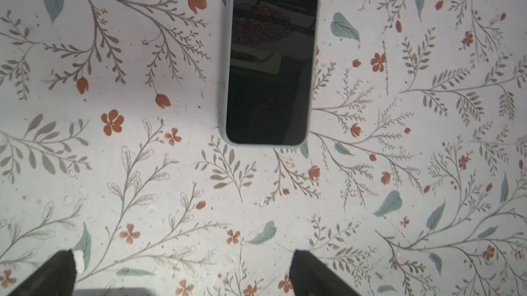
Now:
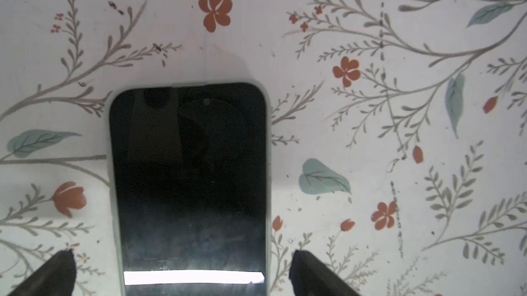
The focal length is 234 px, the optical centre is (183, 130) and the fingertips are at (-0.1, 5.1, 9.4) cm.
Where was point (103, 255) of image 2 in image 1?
[211, 46]
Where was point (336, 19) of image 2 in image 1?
out of view
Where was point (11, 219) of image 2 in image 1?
[160, 5]
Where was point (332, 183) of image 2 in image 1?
[349, 32]
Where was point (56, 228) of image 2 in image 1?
[186, 19]
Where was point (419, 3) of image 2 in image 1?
out of view
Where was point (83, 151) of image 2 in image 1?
out of view
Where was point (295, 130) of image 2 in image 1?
out of view
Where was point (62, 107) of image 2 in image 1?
out of view
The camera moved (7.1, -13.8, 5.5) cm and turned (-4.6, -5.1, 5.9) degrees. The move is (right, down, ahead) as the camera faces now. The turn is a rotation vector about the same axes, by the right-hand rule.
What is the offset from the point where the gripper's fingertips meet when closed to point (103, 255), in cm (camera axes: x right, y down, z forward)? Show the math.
Same point in image 1: (211, 46)
Lens distortion: small
Corrected for the turn = (211, 46) rotated by (4.6, 5.1, -5.9) degrees = (223, 19)
Parallax in y = 19 - 255 = -236 px
Pixels from centre = 19 - 130 = -111 px
Depth = (focal length * move down - pixels from centre * move ahead) / parallax = (234 * (-13.8) - (-111) * 5.5) / (-236) = (-3229.2 - (-610.5)) / (-236) = -2618.7 / (-236) = 11.1 cm
Right of the camera ~ -3.8 cm
Down from the camera ~ 5.5 cm
From the fingertips = (right, down, depth) - fingertips = (-3.8, 5.5, 11.1) - (-0.1, 5.1, 9.4) = (-3.7, 0.4, 1.7) cm
If I closed now, would that point be between the fingertips? maybe
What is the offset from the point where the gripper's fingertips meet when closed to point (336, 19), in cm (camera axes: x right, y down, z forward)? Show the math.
Same point in image 1: out of view, so can't triangulate
Estimated depth ~ 11.7 cm
Right of the camera ~ 7.7 cm
Down from the camera ~ -5.2 cm
From the fingertips = (right, down, depth) - fingertips = (7.7, -5.2, 11.7) - (-0.1, 5.1, 9.4) = (7.8, -10.3, 2.3) cm
If I closed now, would that point be between the fingertips? no
